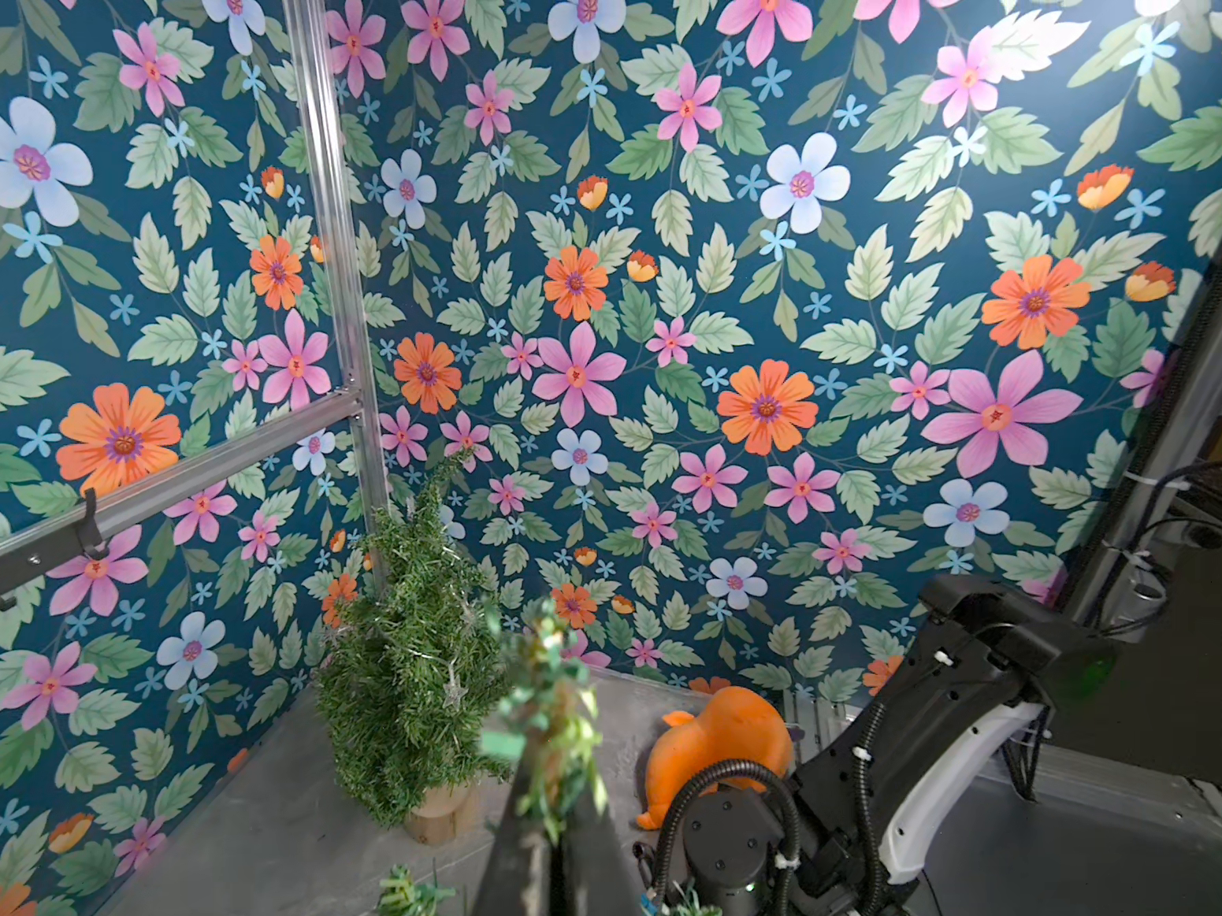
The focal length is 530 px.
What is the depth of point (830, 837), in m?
0.41
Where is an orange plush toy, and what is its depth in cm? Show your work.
Location: (741, 726)
Opposite edges: (646, 777), (783, 719)
Apparent span = sqrt((783 - 646)^2 + (777 - 719)^2) = 149 px
Actual span ≈ 19.4 cm
Depth = focal length * actual span / apparent span = 530 * 19.4 / 149 = 69.0 cm
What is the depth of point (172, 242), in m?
0.57
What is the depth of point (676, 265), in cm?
65.7
